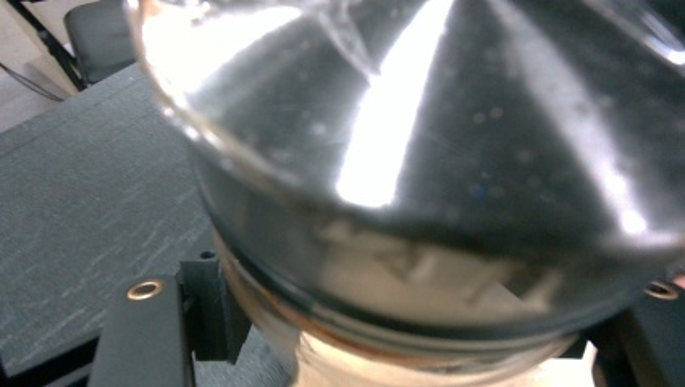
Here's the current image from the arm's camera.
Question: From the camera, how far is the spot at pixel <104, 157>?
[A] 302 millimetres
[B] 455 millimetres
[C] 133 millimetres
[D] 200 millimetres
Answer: [B]

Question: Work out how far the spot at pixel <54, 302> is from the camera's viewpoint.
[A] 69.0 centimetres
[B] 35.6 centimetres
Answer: [B]

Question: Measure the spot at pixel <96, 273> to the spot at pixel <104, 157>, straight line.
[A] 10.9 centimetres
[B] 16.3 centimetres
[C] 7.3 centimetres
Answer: [B]

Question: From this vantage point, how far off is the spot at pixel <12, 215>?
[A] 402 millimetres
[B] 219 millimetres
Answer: [A]

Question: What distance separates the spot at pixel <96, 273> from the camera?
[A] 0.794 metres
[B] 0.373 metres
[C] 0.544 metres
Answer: [B]

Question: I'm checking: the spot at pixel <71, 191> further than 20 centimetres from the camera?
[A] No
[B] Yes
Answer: [B]

